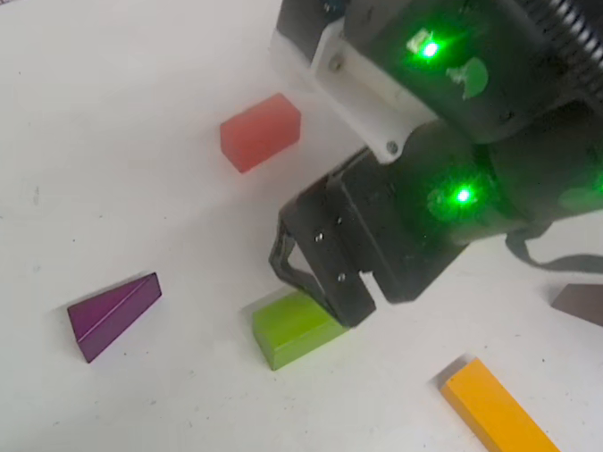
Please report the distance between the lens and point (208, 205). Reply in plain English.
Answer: 45.7 centimeters or so.
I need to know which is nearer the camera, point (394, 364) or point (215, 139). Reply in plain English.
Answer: Going with point (394, 364).
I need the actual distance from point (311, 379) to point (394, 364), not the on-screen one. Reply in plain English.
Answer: Looks like 5.6 centimeters.
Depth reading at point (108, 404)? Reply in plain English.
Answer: Roughly 36.9 centimeters.
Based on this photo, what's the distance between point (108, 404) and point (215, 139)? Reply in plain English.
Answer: Looks like 21.5 centimeters.
